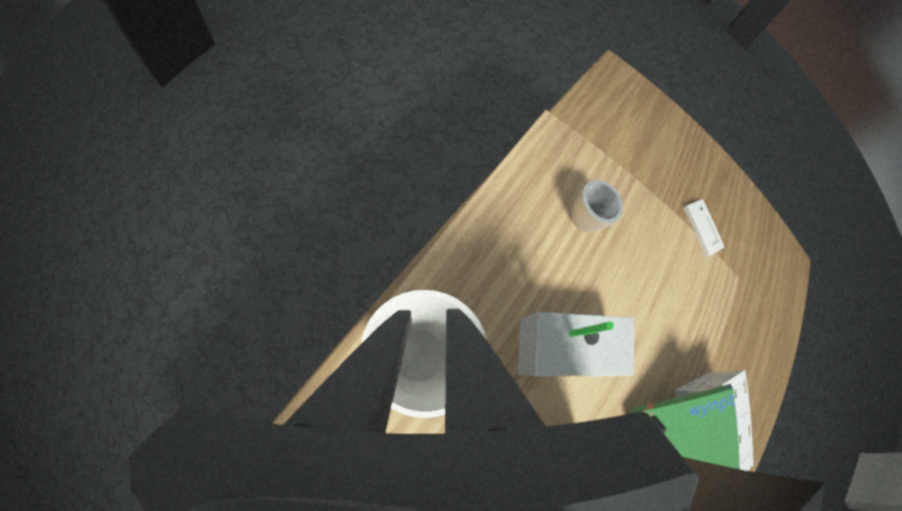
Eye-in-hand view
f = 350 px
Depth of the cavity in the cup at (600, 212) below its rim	4 centimetres
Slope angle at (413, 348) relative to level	0°
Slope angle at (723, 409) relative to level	44°
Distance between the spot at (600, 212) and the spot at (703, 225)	17 centimetres
